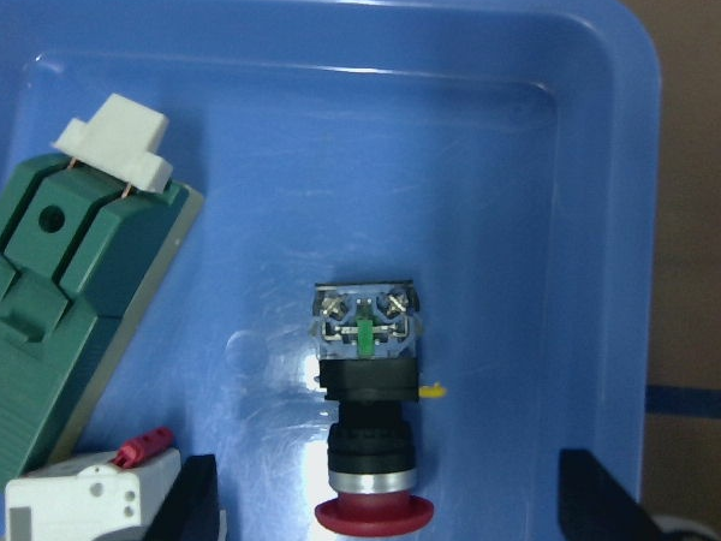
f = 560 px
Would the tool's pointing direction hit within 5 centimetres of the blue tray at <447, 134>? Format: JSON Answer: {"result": false}
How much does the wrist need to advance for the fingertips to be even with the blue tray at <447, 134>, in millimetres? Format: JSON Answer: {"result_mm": 63}
